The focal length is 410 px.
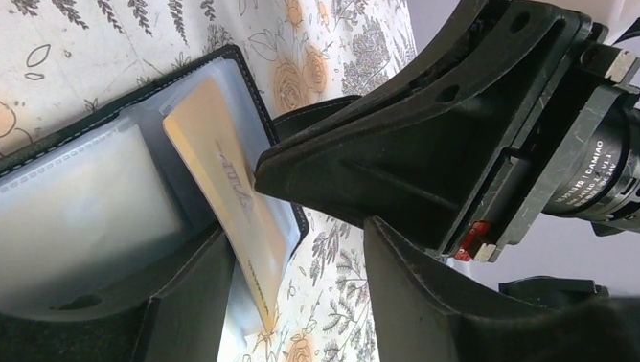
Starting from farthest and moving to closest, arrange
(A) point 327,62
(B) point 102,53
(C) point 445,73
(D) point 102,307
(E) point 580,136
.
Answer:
(A) point 327,62, (C) point 445,73, (E) point 580,136, (B) point 102,53, (D) point 102,307

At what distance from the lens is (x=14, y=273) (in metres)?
0.097

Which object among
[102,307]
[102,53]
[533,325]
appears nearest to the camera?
[533,325]

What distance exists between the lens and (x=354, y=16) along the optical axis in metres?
0.342

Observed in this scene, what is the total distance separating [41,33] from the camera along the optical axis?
108 mm

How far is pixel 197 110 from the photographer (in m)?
0.139

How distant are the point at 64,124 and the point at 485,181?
0.143m

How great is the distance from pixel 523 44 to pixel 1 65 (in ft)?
0.498

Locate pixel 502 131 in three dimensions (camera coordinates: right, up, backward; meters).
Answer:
(0.065, 0.018, -0.148)

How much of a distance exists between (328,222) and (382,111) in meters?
0.113

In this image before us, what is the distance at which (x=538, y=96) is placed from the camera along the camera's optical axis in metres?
0.143

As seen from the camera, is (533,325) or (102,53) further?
(102,53)

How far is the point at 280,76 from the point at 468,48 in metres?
0.097

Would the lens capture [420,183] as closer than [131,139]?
No

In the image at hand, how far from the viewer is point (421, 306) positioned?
0.265 ft

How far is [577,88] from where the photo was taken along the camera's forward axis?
0.143 meters

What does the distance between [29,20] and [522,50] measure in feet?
0.482

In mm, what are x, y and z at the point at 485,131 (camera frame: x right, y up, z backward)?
(61, 18, -154)

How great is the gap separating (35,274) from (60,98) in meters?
0.048

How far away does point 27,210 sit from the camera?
3.98 inches

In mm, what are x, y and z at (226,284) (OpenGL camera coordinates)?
(-30, -34, -134)

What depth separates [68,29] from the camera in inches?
4.52
